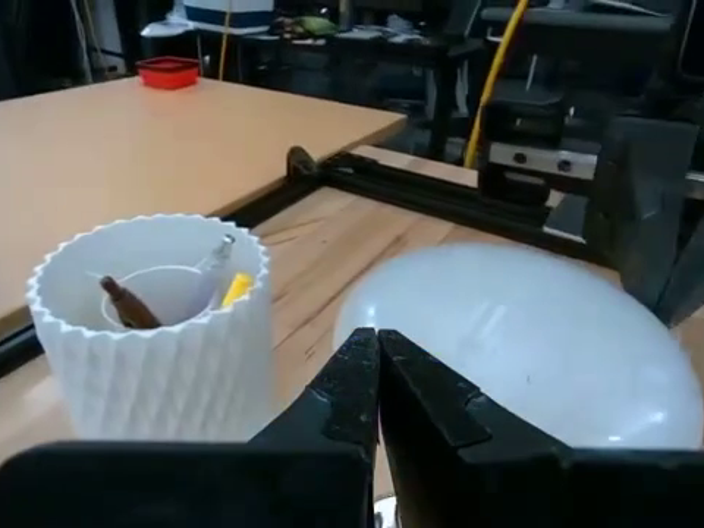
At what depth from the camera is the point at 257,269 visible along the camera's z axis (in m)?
0.253

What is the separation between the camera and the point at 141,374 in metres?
0.205

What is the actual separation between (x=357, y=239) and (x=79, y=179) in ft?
1.338

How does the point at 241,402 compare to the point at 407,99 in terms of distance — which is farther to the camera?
the point at 407,99

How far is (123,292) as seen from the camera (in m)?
0.210

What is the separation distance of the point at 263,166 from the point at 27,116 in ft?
1.793

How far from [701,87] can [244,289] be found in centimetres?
20.8

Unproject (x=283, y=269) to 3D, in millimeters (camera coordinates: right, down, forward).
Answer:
(-68, 5, 465)

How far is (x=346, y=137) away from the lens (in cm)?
85.2

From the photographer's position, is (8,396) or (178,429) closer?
(178,429)

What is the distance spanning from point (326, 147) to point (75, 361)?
2.126 ft

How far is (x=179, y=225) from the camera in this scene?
0.931 ft

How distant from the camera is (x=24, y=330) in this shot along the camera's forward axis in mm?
338

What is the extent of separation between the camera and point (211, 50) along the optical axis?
2.170 m

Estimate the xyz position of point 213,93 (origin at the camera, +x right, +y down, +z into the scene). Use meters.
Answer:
(-0.326, -0.400, 1.093)

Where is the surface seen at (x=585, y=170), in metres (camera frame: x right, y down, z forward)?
(0.102, -0.041, 0.216)

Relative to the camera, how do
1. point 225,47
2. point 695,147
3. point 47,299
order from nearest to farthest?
point 695,147 → point 47,299 → point 225,47

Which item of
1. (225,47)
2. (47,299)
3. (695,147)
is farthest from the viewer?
(225,47)

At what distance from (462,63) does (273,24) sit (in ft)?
2.826

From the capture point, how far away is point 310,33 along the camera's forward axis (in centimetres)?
205.1

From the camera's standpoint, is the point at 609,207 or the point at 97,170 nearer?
the point at 609,207

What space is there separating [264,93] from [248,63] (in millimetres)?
1211

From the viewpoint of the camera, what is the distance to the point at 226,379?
0.745 feet
